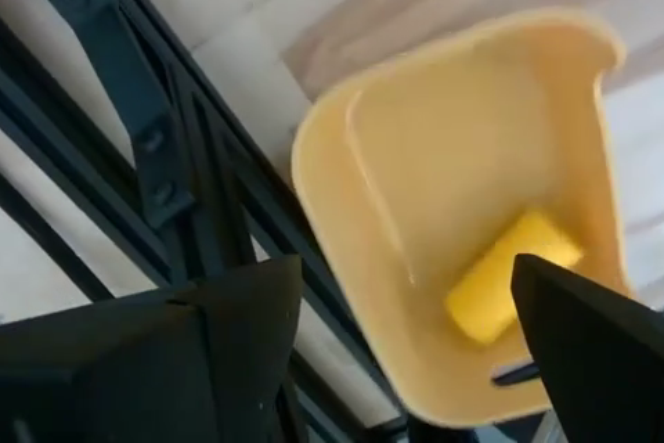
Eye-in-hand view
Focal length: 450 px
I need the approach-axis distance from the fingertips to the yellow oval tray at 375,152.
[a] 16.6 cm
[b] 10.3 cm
[b]
